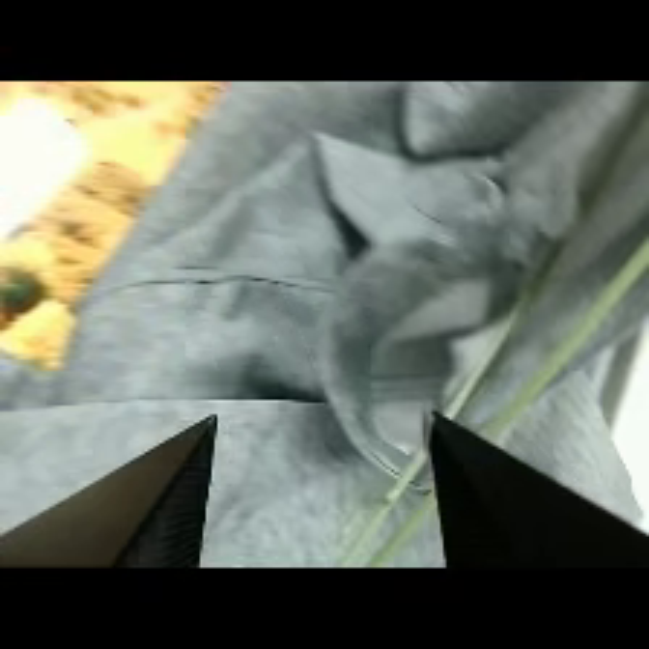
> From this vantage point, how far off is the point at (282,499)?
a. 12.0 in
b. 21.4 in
a.
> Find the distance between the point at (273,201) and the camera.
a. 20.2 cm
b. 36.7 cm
b.
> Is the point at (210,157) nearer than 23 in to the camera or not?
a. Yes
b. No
a.
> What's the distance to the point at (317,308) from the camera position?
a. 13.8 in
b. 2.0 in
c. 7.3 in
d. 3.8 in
a.
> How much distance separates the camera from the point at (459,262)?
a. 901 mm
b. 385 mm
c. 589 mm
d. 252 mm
b.
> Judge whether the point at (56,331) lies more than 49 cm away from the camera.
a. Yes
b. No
b.
